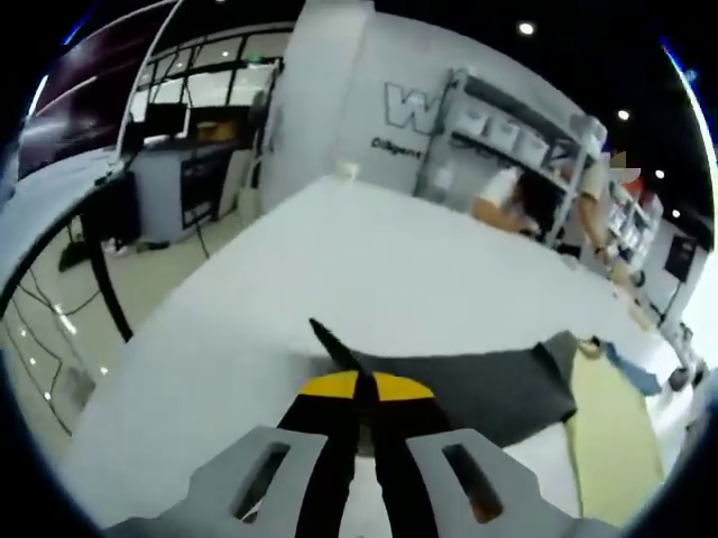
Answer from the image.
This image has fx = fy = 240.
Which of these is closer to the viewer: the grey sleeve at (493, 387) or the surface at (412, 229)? grey sleeve at (493, 387)
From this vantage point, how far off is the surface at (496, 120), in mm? 1581
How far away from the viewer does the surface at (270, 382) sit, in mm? 164
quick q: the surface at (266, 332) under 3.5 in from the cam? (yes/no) No.
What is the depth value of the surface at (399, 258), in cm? 40.1
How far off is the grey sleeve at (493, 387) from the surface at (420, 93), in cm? 267.2
